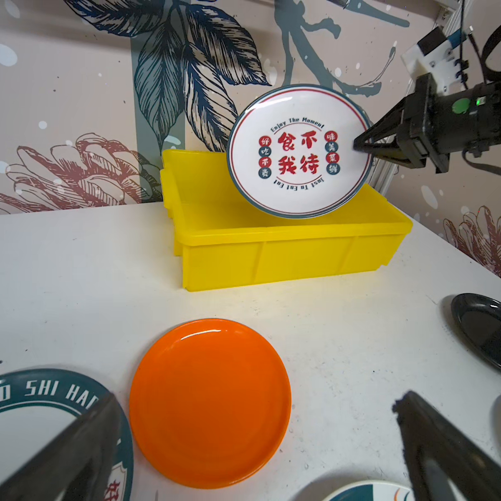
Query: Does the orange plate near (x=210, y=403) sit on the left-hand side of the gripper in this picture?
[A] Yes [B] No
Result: A
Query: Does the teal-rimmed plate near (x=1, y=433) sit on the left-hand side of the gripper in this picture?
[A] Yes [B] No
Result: A
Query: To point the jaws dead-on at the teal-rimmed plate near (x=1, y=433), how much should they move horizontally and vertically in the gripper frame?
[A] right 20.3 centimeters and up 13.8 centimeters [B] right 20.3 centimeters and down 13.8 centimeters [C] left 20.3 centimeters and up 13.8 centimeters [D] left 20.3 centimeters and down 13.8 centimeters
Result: D
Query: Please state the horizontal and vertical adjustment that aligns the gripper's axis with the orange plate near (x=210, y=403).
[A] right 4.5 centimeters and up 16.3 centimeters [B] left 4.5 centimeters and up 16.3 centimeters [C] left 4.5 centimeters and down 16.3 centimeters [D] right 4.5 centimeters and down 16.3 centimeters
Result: C
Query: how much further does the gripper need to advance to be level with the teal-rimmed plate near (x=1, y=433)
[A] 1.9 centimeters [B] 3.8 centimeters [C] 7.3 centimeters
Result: C
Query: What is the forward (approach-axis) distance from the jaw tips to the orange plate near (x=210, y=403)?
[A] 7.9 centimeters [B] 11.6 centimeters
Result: B
